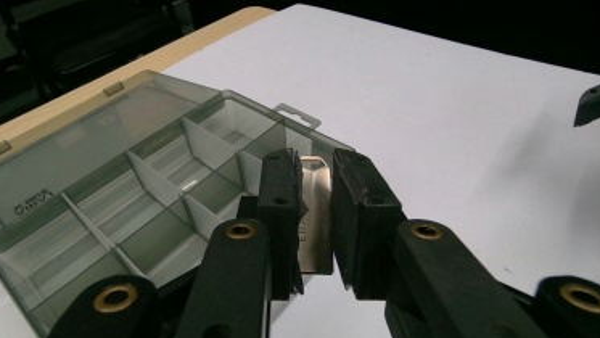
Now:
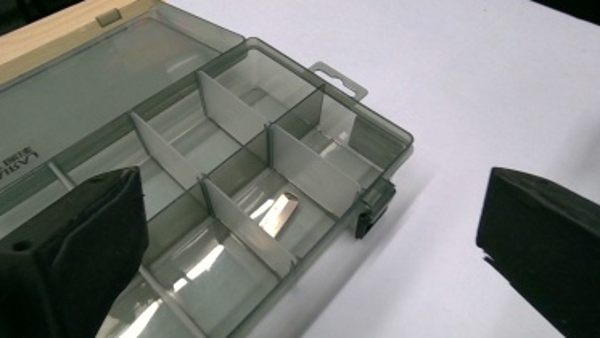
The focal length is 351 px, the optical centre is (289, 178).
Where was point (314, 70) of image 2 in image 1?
[277, 109]
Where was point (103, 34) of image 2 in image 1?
[109, 102]
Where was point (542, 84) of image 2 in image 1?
[479, 107]
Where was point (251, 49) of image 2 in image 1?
[226, 99]
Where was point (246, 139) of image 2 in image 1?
[224, 169]
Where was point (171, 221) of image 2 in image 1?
[159, 232]
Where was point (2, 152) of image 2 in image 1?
[24, 194]
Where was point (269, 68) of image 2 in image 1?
[241, 113]
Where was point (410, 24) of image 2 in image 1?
[364, 72]
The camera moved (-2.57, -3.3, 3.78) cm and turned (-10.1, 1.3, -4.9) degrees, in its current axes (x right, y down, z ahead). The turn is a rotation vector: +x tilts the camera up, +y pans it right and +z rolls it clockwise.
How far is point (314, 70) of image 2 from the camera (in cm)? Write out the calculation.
In image 1: (277, 109)
Lens distortion: small
Without the rotation = (277, 109) rotated by (10.1, -1.3, 4.9) degrees = (277, 40)
Disparity in x = 277 − 314 = -37 px
Pixels from centre = 277 − 289 = -12 px
Depth = (focal length × move right − pixels from centre × move ahead) / disparity = (351 × (-2.57) − (-12) × 3.78) / (-37) = (-902.07 − (-45.36)) / (-37) = -856.71 / (-37) = 23.2 cm
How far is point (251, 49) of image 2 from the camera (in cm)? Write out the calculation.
In image 1: (226, 99)
Lens distortion: small
Without the rotation = (226, 99) rotated by (10.1, -1.3, 4.9) degrees = (224, 24)
Disparity in x = 224 − 251 = -27 px
Pixels from centre = 224 − 289 = -65 px
Depth = (focal length × move right − pixels from centre × move ahead) / disparity = (351 × (-2.57) − (-65) × 3.78) / (-27) = (-902.07 − (-245.7)) / (-27) = -656.37 / (-27) = 24.3 cm
